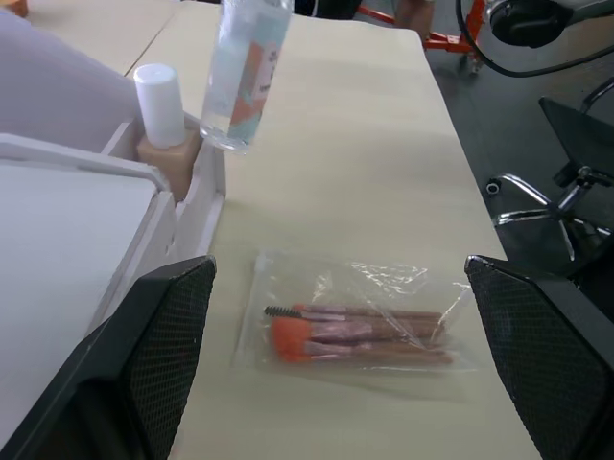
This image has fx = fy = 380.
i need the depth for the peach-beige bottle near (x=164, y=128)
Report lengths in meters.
Approx. 0.229 m
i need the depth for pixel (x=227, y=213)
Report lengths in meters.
Approx. 0.312 m
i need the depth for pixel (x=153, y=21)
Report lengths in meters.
Approx. 0.553 m
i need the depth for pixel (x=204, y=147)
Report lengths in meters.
Approx. 0.261 m
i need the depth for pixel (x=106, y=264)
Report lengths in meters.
Approx. 0.127 m
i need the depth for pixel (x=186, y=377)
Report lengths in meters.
Approx. 0.080 m
